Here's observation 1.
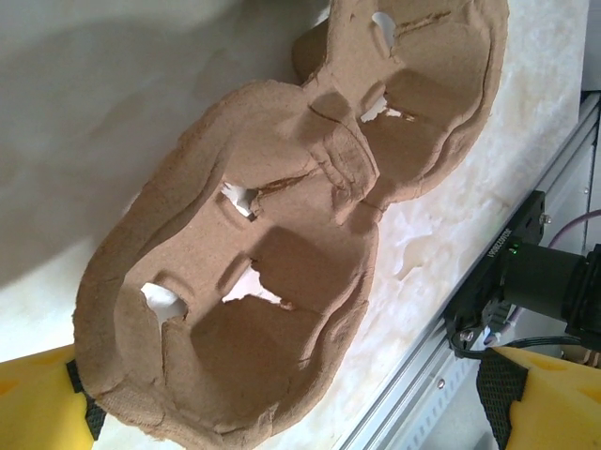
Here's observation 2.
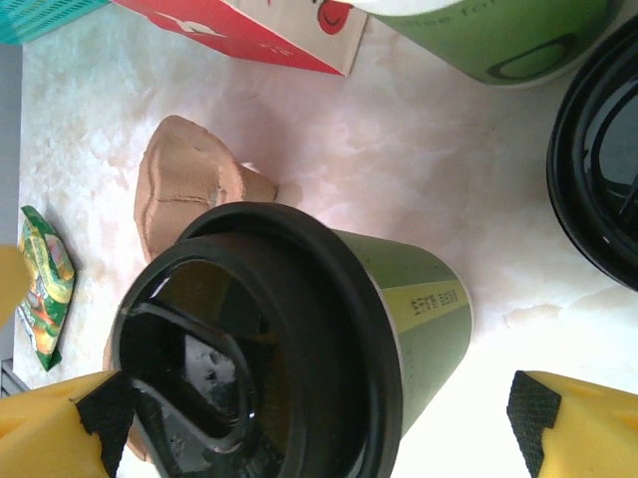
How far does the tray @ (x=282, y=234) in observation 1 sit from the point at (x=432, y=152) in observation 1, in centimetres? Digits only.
7.6
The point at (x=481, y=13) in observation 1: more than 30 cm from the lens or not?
No
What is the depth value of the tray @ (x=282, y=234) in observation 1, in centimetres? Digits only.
15.8
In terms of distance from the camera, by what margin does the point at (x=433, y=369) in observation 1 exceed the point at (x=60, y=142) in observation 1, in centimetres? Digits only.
21.7
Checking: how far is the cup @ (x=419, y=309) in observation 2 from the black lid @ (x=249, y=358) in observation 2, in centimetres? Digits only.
5.5
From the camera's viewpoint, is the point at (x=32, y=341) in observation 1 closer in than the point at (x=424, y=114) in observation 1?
Yes
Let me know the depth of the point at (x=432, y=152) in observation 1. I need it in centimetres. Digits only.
16.4
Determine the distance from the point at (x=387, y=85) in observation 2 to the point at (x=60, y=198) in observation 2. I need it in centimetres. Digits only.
43.4
